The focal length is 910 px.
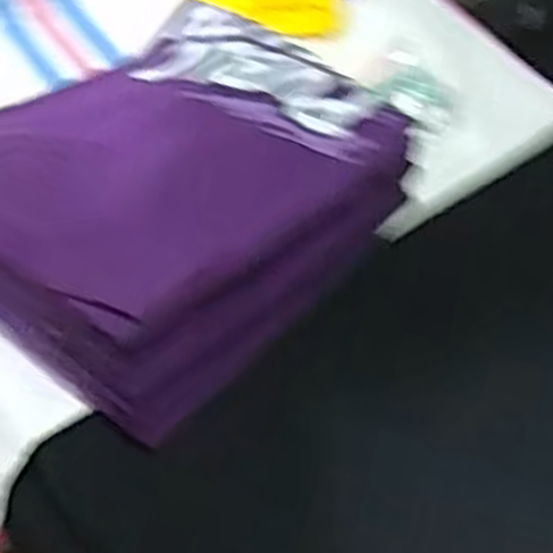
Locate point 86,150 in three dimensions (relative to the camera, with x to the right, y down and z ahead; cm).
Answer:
(-14.8, -10.0, 73.1)

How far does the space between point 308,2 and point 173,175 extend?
14.39 inches

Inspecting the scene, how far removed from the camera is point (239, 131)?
0.737m

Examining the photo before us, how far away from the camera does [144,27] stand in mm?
1051

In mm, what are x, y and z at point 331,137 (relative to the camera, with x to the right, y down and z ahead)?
(45, -115, 748)

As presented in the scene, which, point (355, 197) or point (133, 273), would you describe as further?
point (355, 197)

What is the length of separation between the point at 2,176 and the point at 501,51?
1.666 feet

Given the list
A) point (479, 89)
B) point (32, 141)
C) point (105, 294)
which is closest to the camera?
point (105, 294)

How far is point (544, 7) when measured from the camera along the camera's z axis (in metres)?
0.957

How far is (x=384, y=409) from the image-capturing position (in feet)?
2.954

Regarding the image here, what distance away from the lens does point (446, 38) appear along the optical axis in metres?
0.916

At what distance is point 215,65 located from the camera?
0.783 meters

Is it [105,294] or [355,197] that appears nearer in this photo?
[105,294]

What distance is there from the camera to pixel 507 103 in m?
0.884

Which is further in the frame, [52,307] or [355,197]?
[355,197]

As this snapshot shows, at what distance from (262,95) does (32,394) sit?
299 mm

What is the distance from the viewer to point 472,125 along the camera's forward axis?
0.874 meters

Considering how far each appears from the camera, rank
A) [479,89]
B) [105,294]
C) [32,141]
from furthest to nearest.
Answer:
[479,89] > [32,141] > [105,294]

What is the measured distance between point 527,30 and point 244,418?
0.507m

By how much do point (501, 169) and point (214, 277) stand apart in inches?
13.35

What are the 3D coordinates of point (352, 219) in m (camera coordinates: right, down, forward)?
(0.064, -0.048, 0.761)

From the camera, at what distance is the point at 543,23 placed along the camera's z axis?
955 millimetres

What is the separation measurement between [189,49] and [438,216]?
0.276 metres
